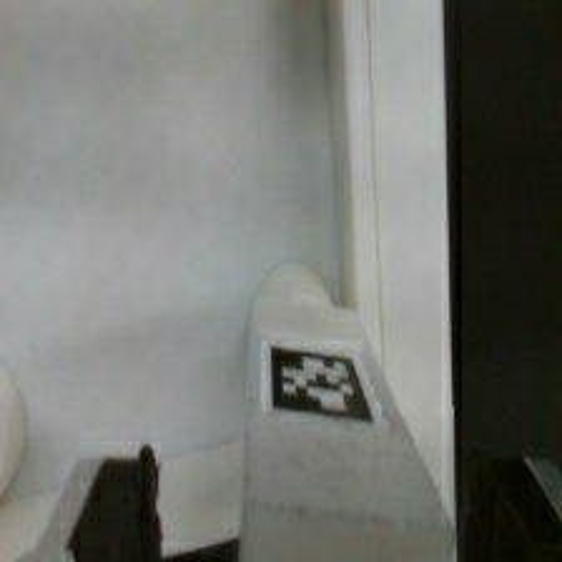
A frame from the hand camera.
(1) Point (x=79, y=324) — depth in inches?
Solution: 5.6
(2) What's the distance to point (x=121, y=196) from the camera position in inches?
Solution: 5.4
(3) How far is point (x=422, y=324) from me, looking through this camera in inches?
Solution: 4.7
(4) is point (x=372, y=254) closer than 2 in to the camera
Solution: no
